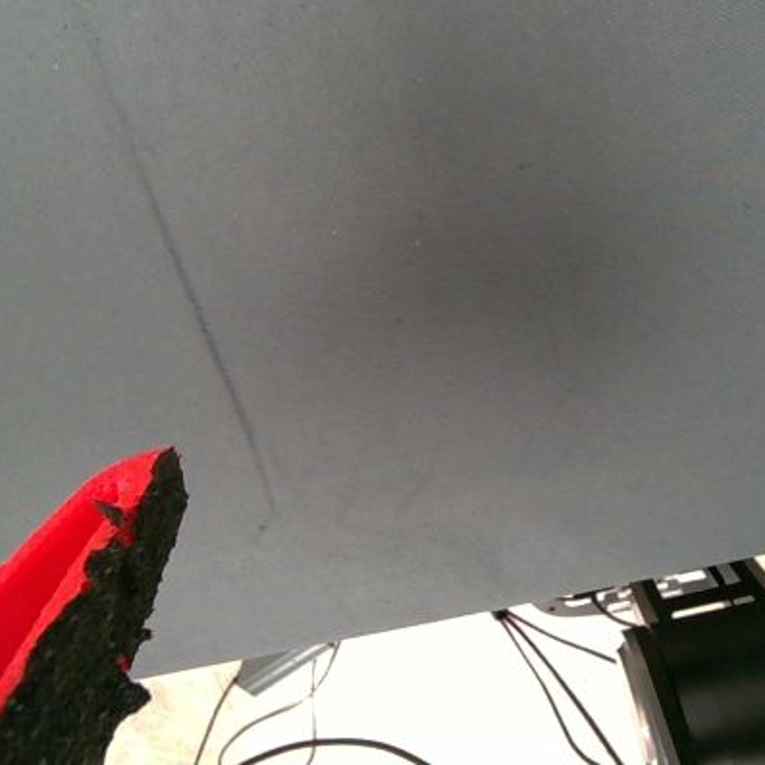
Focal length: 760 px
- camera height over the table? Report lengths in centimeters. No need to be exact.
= 23
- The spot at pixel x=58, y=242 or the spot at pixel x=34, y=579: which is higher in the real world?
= spot at pixel x=34, y=579
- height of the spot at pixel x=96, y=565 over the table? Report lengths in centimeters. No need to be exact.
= 17
